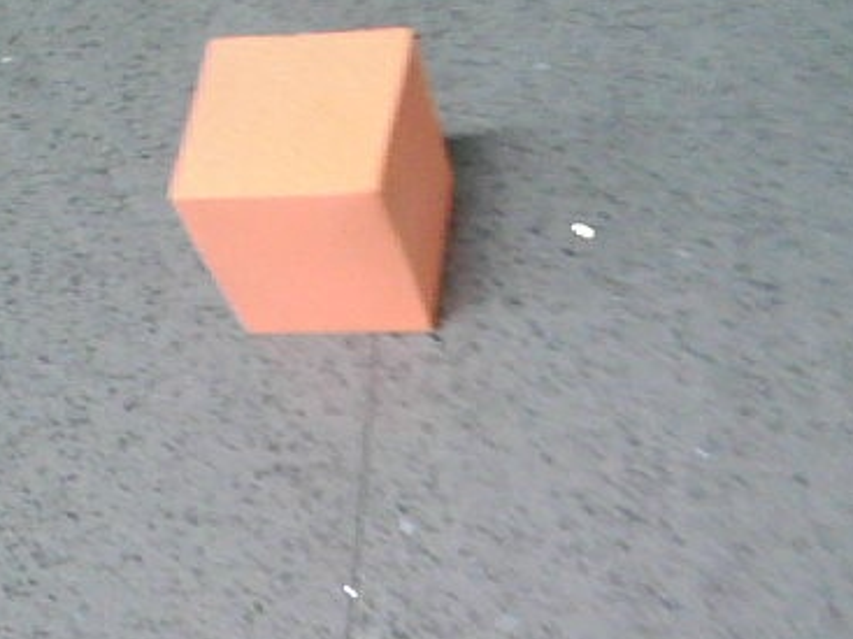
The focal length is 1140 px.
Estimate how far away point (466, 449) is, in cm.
32.7
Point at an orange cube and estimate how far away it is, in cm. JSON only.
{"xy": [310, 194], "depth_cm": 29.9}
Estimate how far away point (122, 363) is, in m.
0.361
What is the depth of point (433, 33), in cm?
41.0
